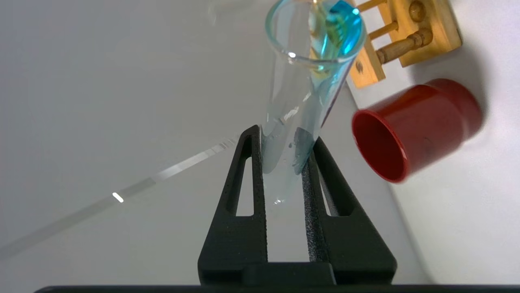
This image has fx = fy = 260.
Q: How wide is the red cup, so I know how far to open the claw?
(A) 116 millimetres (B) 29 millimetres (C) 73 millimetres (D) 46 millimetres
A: (C)
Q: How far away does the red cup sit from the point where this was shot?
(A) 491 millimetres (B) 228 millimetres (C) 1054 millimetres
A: (B)
